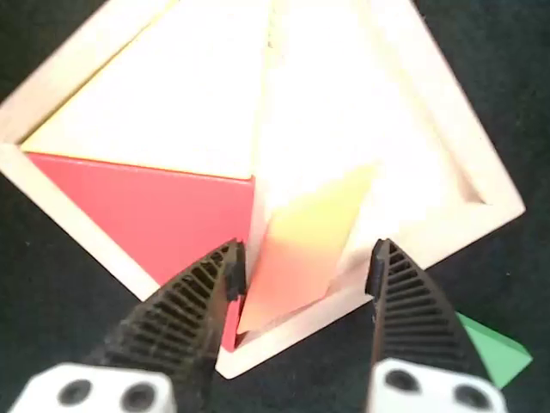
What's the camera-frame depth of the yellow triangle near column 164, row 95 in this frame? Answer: 12 cm
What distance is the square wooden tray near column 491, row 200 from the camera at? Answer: 13 cm
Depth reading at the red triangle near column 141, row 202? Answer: 13 cm
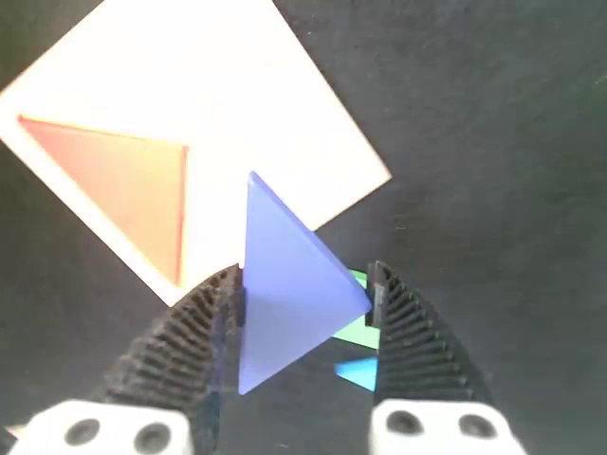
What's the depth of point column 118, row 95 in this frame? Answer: 18 cm
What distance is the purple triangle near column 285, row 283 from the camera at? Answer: 12 cm
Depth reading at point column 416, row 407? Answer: 8 cm
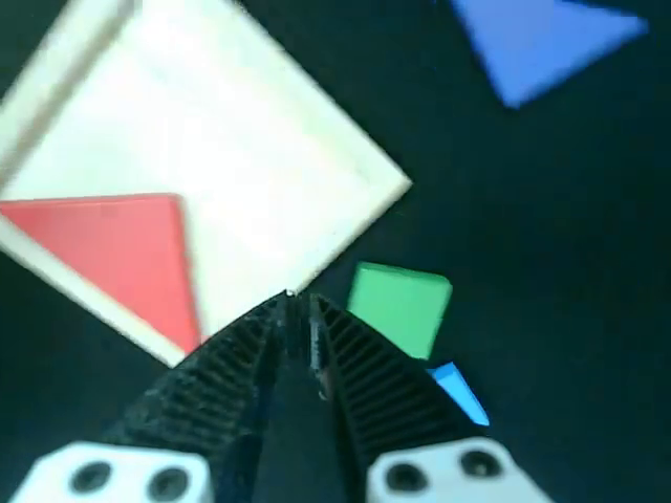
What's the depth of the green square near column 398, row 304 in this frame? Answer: 19 cm
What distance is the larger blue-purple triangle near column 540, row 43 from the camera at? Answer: 16 cm
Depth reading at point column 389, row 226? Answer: 19 cm
